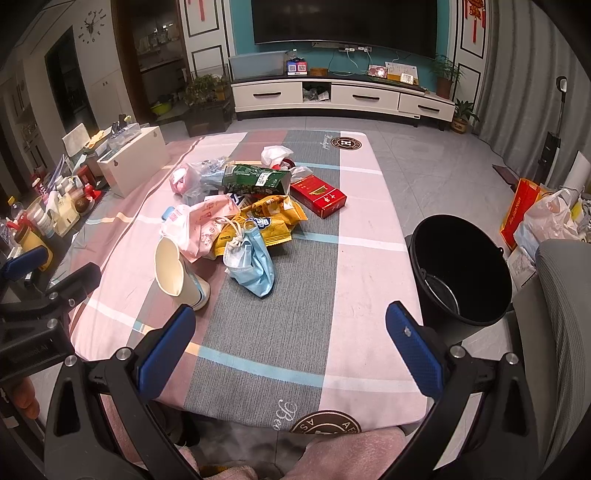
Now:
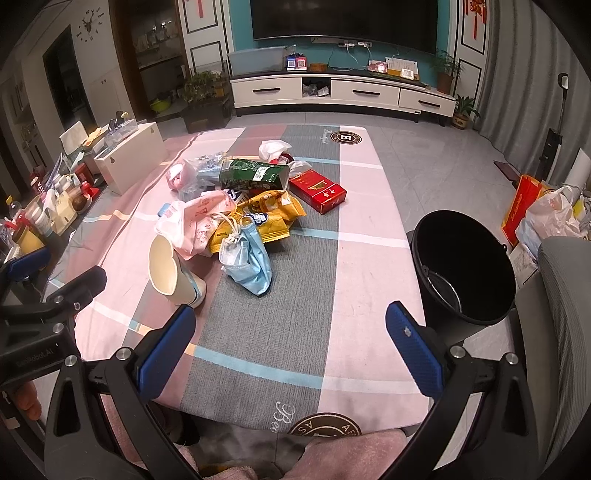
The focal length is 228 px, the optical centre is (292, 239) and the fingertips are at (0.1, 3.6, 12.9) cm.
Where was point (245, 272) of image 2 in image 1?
[248, 275]
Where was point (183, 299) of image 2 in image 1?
[187, 300]
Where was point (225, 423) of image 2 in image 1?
[227, 422]
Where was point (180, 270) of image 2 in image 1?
[185, 272]
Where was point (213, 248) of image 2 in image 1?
[217, 251]
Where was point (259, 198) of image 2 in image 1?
[262, 203]
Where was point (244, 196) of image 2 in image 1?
[247, 201]
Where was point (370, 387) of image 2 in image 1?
[370, 386]
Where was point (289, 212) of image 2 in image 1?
[291, 217]
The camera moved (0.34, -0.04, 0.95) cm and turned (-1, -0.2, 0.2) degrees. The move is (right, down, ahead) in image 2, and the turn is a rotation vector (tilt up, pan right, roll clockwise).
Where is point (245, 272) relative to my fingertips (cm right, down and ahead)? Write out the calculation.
Same point in image 1: (248, 275)
Lens distortion: small
Corrected for the turn = (248, 275) rotated by (1, 0.2, -0.2) degrees = (249, 271)
Shift in x = 249 - 245 = 4 px, too small to triangulate
Depth by eye ≈ 25.8 cm
Right of the camera ≈ -5.5 cm
Down from the camera ≈ 3.8 cm
Offset = (right, down, depth) - fingertips = (-5.5, 3.8, 25.8) - (0.1, 3.6, 12.9) = (-5.6, 0.2, 12.9) cm
If I closed now, would that point be between the fingertips? no
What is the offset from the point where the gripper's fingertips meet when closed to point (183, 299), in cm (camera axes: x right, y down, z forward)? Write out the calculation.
Same point in image 1: (187, 300)
Lens distortion: too large to triangulate
Depth by eye ≈ 22.0 cm
Right of the camera ≈ -11.8 cm
Down from the camera ≈ 6.5 cm
Offset = (right, down, depth) - fingertips = (-11.8, 6.5, 22.0) - (0.1, 3.6, 12.9) = (-11.9, 2.9, 9.1) cm
If I closed now, would that point be between the fingertips? no
